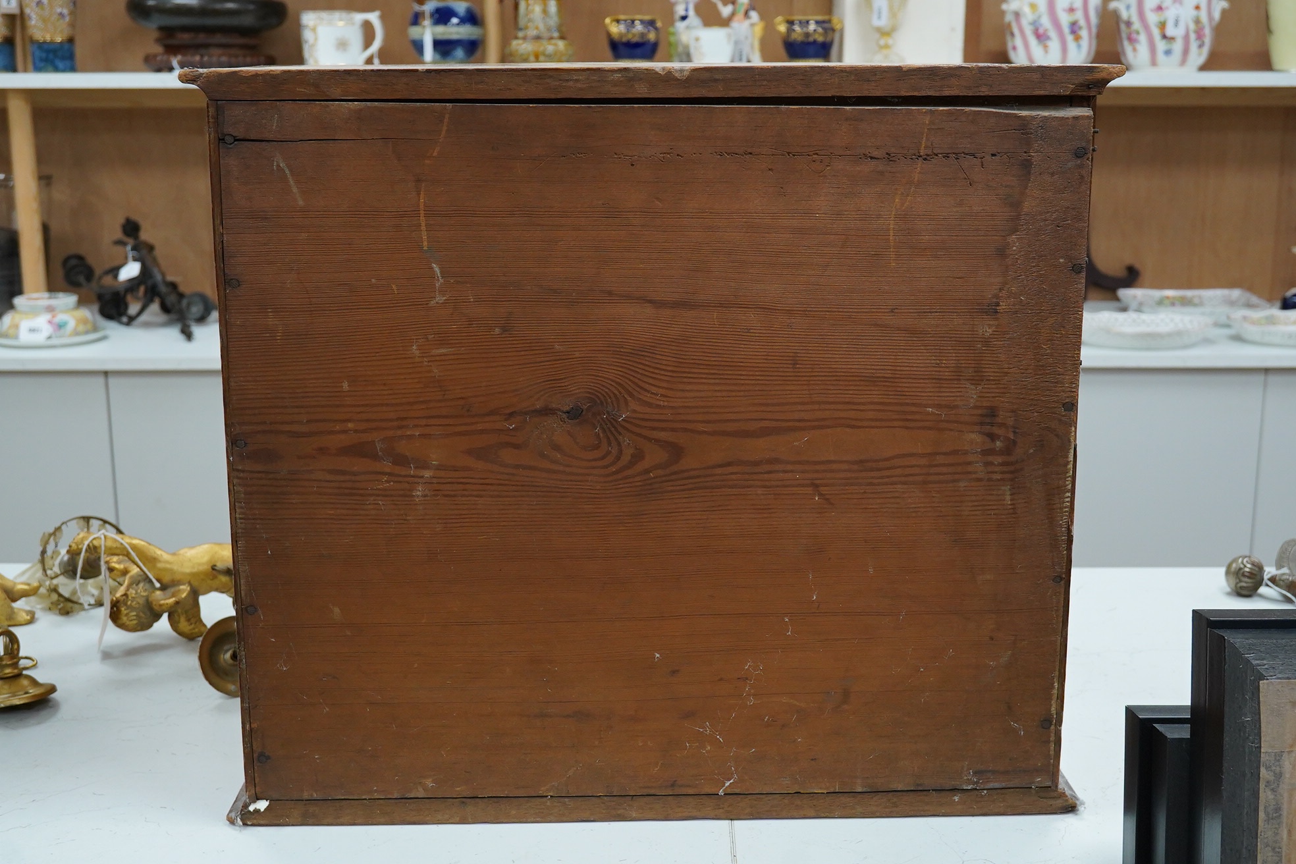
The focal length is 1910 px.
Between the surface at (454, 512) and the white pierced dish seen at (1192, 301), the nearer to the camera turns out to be the surface at (454, 512).
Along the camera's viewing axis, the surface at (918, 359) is 1.41 metres out.
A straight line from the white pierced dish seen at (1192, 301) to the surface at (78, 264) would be 1.58 metres long.
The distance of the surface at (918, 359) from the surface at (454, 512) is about 0.36 metres.
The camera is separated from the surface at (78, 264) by 2.72 metres.
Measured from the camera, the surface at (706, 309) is 1.40 metres away.
